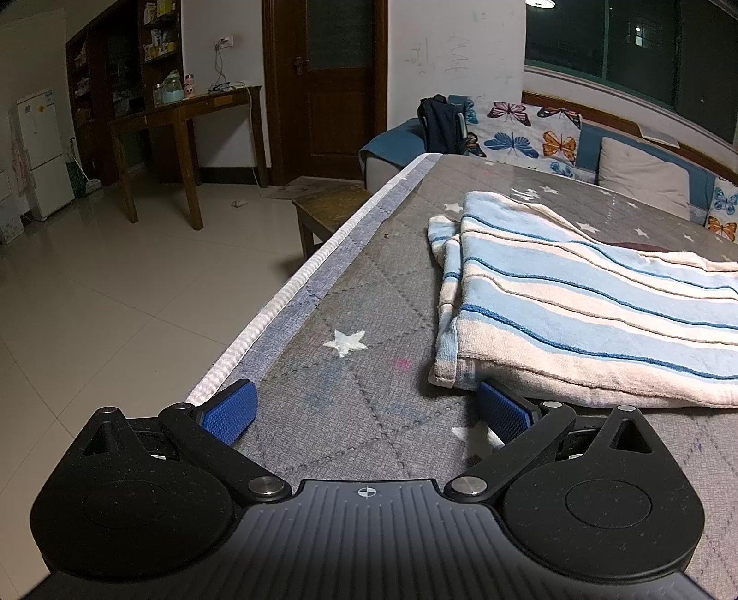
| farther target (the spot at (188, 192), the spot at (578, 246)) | The spot at (188, 192). |
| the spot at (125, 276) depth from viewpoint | 1.5 meters. |
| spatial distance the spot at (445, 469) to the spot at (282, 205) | 2.1 meters. |
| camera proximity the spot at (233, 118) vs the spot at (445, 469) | The spot at (445, 469). |
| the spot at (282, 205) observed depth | 2.1 meters. |
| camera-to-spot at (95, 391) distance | 0.9 meters. |
